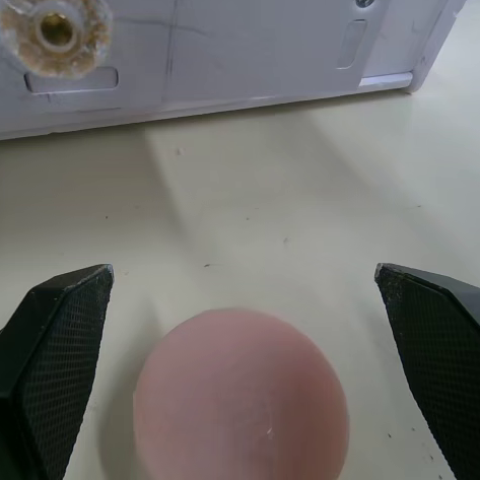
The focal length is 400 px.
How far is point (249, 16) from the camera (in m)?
0.171
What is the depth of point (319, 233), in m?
0.160
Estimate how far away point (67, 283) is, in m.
0.079
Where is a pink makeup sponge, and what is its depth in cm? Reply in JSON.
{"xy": [241, 393], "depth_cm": 9.8}
